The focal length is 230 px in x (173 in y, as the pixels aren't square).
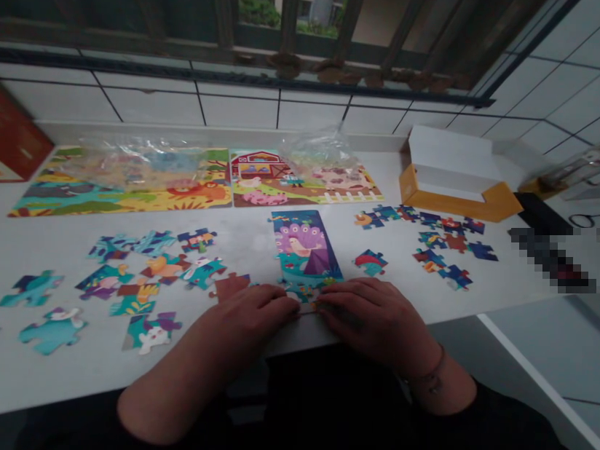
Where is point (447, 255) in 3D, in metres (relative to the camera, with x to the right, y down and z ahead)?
(0.264, 0.071, 0.408)

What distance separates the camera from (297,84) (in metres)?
0.431

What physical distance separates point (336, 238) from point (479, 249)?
0.276m

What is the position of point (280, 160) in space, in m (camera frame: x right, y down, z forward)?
(-0.043, -0.195, 0.526)

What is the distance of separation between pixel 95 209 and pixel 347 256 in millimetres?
408

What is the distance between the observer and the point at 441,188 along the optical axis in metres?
0.538

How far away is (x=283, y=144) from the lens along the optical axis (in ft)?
1.622

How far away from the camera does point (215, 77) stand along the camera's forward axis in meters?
0.400

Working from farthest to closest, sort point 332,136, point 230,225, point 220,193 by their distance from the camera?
point 332,136 → point 220,193 → point 230,225

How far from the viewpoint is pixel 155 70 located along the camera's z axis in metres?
0.381

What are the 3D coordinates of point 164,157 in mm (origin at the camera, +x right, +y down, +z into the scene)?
(-270, -180, 472)

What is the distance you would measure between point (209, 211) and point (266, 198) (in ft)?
0.344

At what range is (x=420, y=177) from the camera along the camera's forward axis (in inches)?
20.83

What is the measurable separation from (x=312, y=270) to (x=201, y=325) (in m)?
0.170

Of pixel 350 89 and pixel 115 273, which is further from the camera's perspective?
pixel 350 89

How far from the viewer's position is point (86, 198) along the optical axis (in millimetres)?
388

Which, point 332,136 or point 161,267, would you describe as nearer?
point 161,267

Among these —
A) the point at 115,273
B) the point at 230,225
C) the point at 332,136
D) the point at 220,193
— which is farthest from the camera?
the point at 332,136

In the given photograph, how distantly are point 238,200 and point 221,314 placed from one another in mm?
266

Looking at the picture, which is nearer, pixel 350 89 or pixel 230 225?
pixel 230 225

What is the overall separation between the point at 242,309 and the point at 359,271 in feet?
0.649

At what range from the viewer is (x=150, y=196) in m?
0.408

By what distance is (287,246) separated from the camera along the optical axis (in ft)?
1.235
